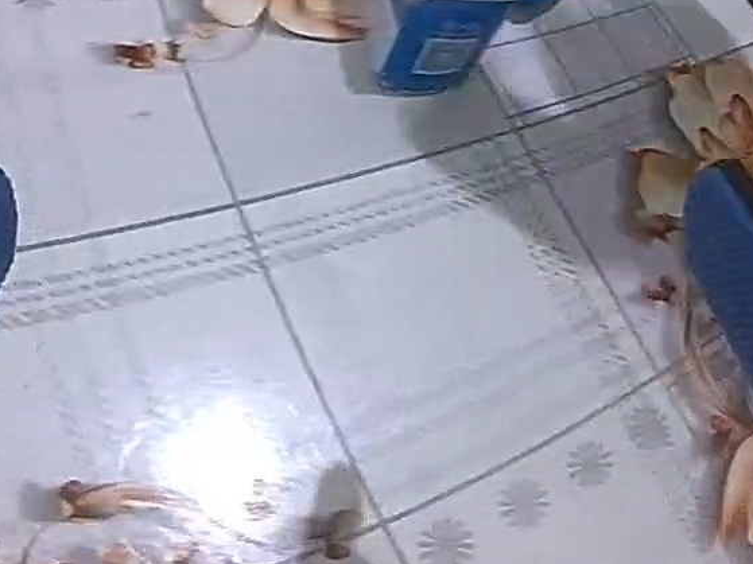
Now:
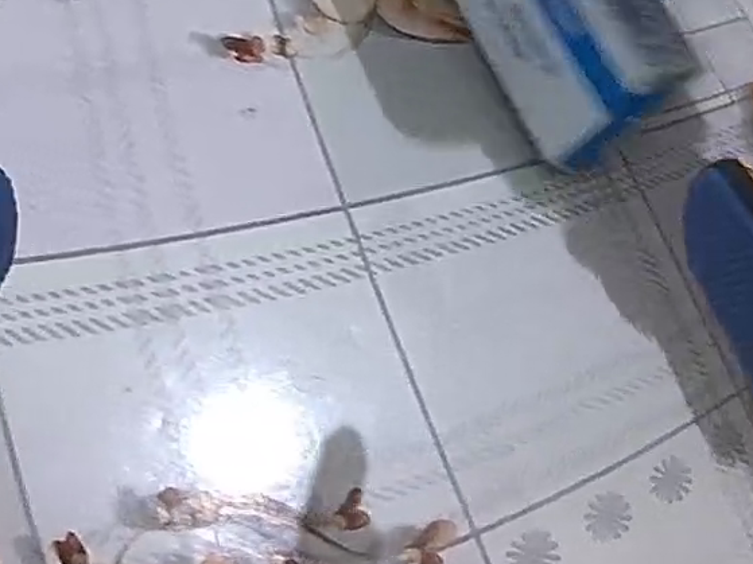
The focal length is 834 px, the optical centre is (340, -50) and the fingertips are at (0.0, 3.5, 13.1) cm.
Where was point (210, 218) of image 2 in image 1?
[105, 219]
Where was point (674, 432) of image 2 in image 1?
[589, 417]
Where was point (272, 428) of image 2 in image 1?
[171, 421]
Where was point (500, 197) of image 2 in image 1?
[394, 189]
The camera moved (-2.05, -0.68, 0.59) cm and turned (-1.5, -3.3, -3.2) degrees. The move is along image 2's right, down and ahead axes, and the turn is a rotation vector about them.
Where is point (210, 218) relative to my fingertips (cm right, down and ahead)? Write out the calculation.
Same point in image 1: (105, 219)
Lens distortion: too large to triangulate
Depth ~ 20.5 cm
Right of the camera ~ -3.3 cm
Down from the camera ~ 6.9 cm
From the fingertips = (right, down, depth) - fingertips = (-3.3, 6.9, 20.5) - (0.0, 3.5, 13.1) = (-3.3, 3.4, 7.4) cm
Between the fingers? no
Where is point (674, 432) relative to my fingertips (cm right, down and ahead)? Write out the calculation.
Same point in image 1: (589, 417)
Lens distortion: too large to triangulate
Depth ~ 19.5 cm
Right of the camera ~ 9.6 cm
Down from the camera ~ 13.8 cm
From the fingertips = (right, down, depth) - fingertips = (9.6, 13.8, 19.5) - (0.0, 3.5, 13.1) = (9.6, 10.3, 6.4) cm
Between the fingers? no
